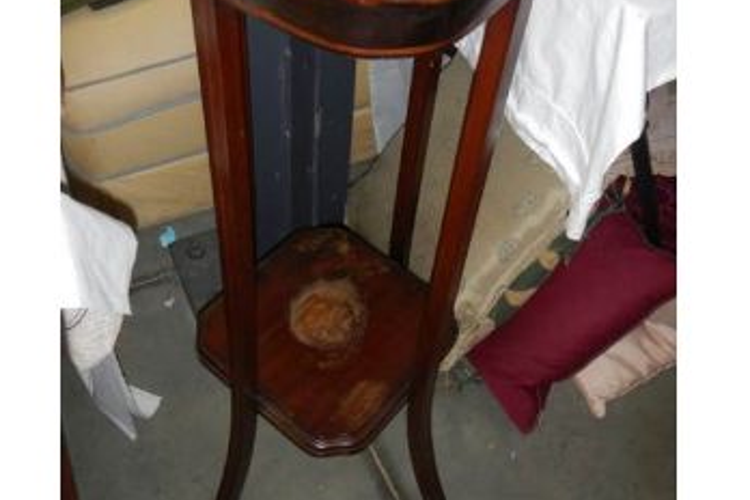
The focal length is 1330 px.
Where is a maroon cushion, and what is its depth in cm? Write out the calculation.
Location: (574, 315)
Edge pixels: (494, 395), (647, 244)
Size in the image = sqrt((647 - 494)^2 + (395 - 244)^2) = 215 px
Real size: about 33.0 cm
Depth = focal length * real size / size in the image = 1330 * 33.0 / 215 = 204.1 cm
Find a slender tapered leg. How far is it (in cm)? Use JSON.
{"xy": [229, 203], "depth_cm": 148.3}
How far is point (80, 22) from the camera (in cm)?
195.2
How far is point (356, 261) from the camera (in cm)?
194.7
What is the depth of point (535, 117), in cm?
183.2
